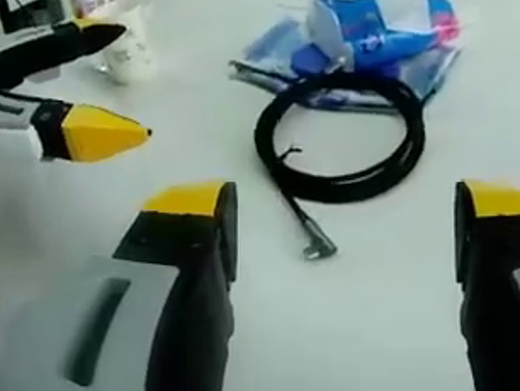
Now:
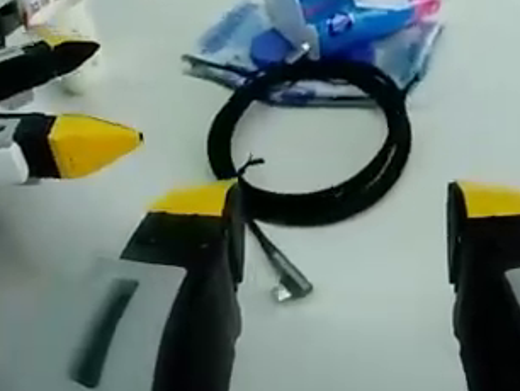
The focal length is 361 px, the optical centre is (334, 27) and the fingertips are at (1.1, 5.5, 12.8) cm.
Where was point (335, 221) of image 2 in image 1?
[358, 200]
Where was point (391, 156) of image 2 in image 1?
[407, 154]
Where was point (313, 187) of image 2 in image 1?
[341, 172]
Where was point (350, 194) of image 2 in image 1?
[372, 179]
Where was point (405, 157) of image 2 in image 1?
[418, 156]
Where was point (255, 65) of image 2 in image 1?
[296, 73]
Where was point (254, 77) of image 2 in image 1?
[295, 83]
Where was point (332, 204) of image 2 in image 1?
[356, 186]
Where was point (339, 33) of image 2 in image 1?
[370, 51]
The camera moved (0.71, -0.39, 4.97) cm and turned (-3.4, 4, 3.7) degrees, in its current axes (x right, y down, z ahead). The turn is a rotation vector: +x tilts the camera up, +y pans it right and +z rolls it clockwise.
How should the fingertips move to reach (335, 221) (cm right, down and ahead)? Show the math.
Match in image 1: (358, 200)
Lens distortion: too large to triangulate
Depth ~ 17.1 cm
Right of the camera ~ 0.0 cm
Down from the camera ~ 10.3 cm
Offset = (right, down, depth) - fingertips = (0.0, 10.3, 17.1) - (1.1, 5.5, 12.8) = (-1.1, 4.8, 4.3) cm
Would closing now pinch that exact spot? no
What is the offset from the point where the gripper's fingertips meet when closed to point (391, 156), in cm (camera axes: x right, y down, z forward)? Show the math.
Match in image 1: (407, 154)
Lens distortion: small
Corrected for the turn = (407, 154) rotated by (3.4, -4, -3.7) degrees = (387, 125)
Parallax in y = 125 - 156 = -31 px
Pixels from centre = 125 - 27 = 98 px
Depth = (focal length * move down - pixels from centre * move ahead) / parallax = (361 * (-0.39) - 98 * 4.97) / (-31) = (-140.79 - 487.06) / (-31) = -627.85 / (-31) = 20.3 cm
Right of the camera ~ 3.4 cm
Down from the camera ~ 7.7 cm
Offset = (right, down, depth) - fingertips = (3.4, 7.7, 20.3) - (1.1, 5.5, 12.8) = (2.3, 2.2, 7.5) cm
Would closing now pinch that exact spot? no
